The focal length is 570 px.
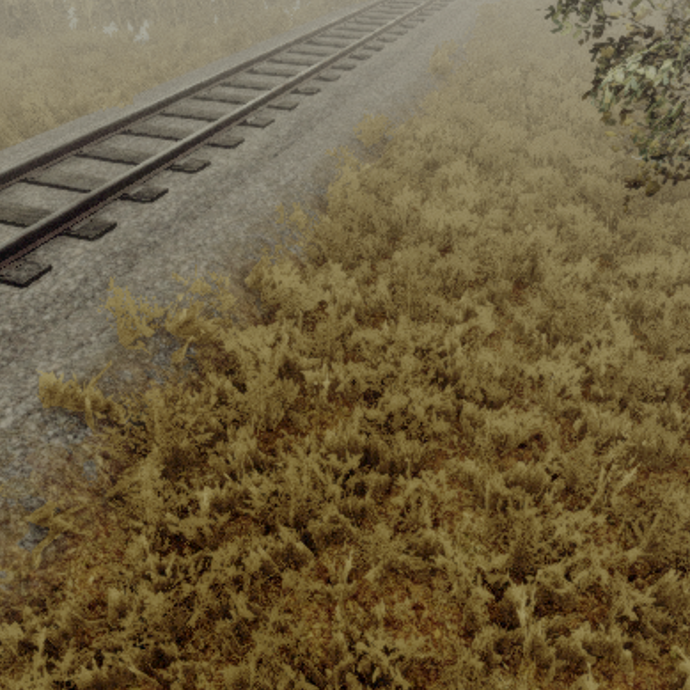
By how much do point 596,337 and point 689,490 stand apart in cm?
195

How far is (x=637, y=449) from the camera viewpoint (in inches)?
180

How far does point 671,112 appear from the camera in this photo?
6.07 metres

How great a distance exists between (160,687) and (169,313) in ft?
10.6

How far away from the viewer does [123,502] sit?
4.57 meters

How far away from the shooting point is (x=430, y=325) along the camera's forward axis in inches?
214

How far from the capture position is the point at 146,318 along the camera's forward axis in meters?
5.32

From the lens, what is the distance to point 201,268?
6.47 metres

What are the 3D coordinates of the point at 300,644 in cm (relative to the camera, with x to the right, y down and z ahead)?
(-28, 196, 367)

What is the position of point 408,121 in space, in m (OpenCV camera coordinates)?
(1.22, -4.16, 10.67)

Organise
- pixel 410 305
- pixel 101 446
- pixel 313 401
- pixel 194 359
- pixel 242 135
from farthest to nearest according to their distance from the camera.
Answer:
pixel 242 135 > pixel 410 305 > pixel 194 359 > pixel 313 401 > pixel 101 446

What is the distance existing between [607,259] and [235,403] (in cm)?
535

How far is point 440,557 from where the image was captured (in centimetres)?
356

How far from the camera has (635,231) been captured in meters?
7.58

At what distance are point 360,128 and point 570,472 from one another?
6940 millimetres

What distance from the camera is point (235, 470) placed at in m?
4.55

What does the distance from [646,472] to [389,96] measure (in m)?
9.61

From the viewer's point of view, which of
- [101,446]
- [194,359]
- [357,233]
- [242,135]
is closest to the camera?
[101,446]

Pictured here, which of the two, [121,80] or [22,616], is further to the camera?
[121,80]

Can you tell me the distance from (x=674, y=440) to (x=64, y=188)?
7700 mm

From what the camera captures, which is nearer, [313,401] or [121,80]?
[313,401]

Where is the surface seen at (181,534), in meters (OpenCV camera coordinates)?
(-1.23, 1.44, 4.36)

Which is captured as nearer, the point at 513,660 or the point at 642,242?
the point at 513,660
